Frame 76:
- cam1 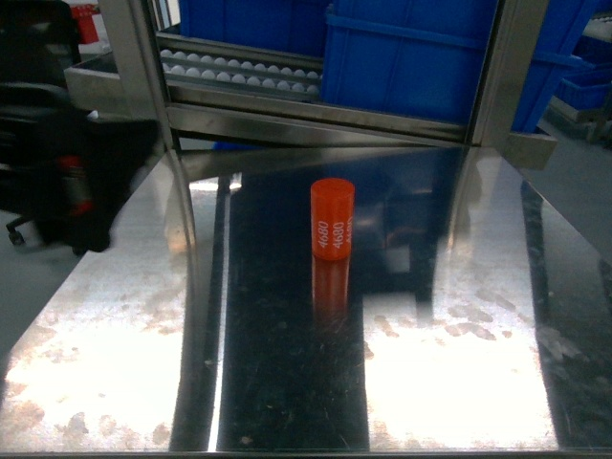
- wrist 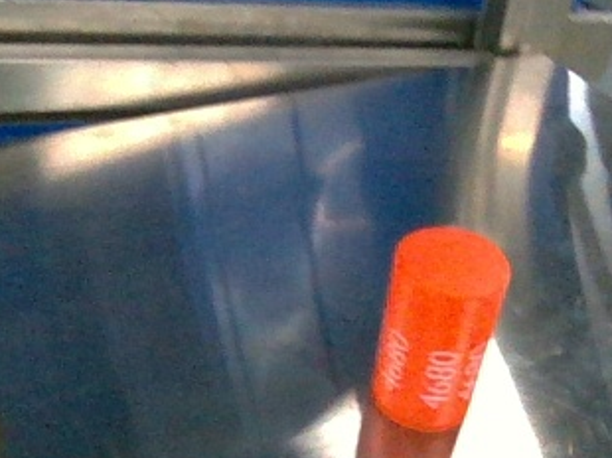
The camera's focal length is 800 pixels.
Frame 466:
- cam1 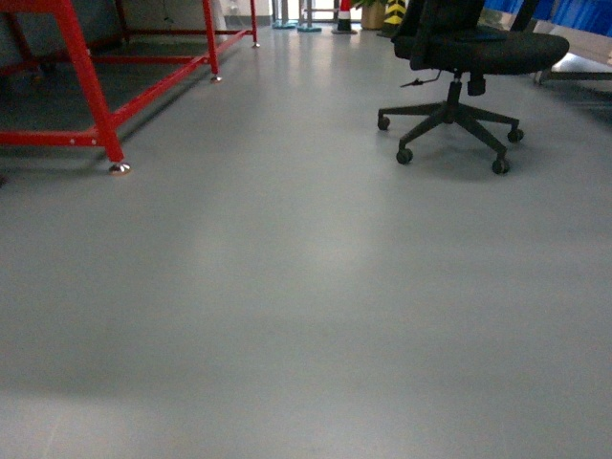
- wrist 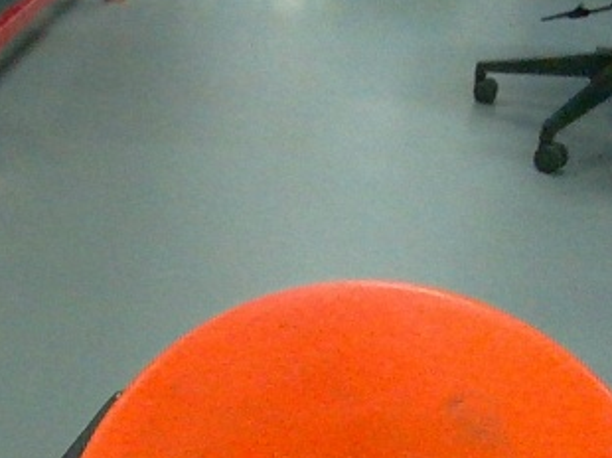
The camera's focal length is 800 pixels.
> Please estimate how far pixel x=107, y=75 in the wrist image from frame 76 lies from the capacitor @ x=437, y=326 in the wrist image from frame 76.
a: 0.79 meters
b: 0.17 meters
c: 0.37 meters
c
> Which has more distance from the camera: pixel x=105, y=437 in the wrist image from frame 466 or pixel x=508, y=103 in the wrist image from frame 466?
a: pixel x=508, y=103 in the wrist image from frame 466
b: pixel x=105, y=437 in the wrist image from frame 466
a
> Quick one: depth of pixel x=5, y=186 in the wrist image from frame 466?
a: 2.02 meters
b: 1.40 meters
b
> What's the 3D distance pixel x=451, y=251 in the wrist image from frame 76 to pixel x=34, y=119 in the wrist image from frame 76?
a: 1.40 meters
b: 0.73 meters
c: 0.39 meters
c
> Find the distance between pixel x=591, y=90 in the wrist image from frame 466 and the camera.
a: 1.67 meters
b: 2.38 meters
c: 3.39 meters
a
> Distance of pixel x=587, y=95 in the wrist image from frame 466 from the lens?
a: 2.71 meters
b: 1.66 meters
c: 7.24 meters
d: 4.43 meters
b
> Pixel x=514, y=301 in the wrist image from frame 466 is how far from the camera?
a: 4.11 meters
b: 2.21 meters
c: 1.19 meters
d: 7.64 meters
c
